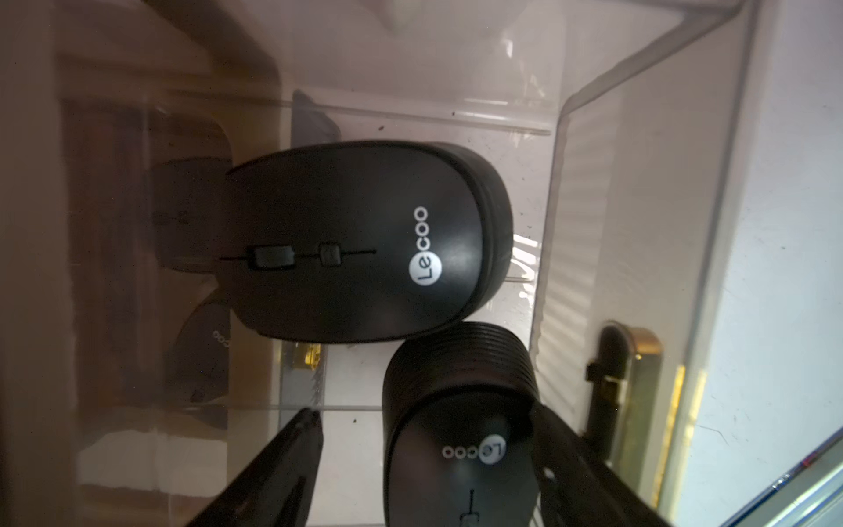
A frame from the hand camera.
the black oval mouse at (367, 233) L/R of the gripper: Left.
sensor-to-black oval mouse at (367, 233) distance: 86 mm.
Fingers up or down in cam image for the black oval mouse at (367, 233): Up.
